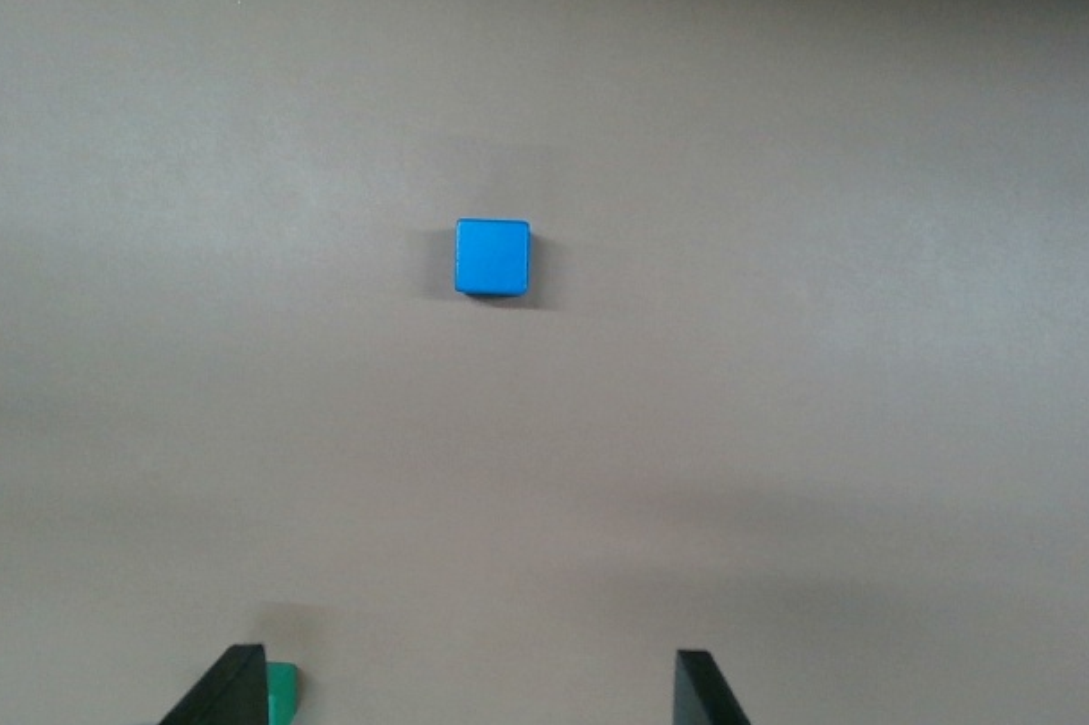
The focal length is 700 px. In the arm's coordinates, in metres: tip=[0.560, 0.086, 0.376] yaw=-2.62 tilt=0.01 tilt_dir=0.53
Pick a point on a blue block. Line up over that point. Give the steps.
Blue block: at (493, 249)
Going straight down, the gripper lands at: (512, 433)
Offset right in the image ≈ -0.010 m
Offset up in the image ≈ 0.135 m
Image right, in the arm's axes = (cos(yaw), sin(yaw)) = (cos(-2.62), sin(-2.62)) = (-0.867, -0.498)
Image up, in the arm's axes = (-sin(yaw), cos(yaw)) = (0.498, -0.867)
Move = offset right × image right + offset up × image up = -0.010 × (-0.867, -0.498) + 0.135 × (0.498, -0.867) = (0.076, -0.112) m
Goal = tip + move = (0.560, 0.086) + (0.076, -0.112) = (0.636, -0.026) m
Distance to move = √(0.076² + (-0.112)²) = 0.135 m
Lined up already (within 0.02 m)? 0.135 ≥ 0.02, so no
